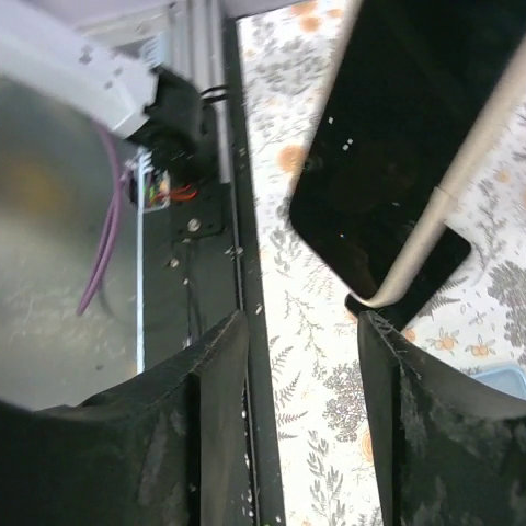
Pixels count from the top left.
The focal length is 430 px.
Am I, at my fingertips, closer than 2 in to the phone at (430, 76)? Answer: no
